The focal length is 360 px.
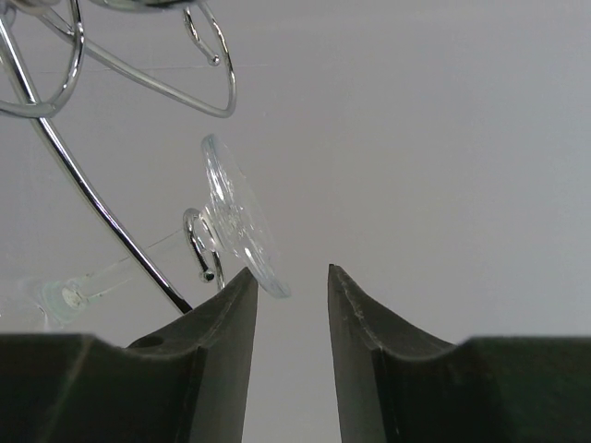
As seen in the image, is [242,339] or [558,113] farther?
[558,113]

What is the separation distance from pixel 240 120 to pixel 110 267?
18.2 centimetres

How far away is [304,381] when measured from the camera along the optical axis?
0.329 m

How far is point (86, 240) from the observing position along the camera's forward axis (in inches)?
13.25

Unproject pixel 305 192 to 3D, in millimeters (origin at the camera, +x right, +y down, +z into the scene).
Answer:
(8, -30, 326)

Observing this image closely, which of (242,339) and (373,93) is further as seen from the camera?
(373,93)

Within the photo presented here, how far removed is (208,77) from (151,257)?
17.1 centimetres

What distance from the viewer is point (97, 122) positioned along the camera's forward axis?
0.333m

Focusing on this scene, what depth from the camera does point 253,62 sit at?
326 mm

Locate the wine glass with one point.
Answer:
[235,221]

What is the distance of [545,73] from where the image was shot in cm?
31.8

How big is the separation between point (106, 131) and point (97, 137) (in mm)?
11

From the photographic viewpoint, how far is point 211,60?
32.8cm

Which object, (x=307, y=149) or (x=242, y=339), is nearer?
(x=242, y=339)

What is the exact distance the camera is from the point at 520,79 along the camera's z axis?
1.047ft

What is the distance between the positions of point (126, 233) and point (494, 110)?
35.0 centimetres

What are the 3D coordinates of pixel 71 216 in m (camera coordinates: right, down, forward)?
(-0.210, -0.009, 0.337)

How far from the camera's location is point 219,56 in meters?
0.328
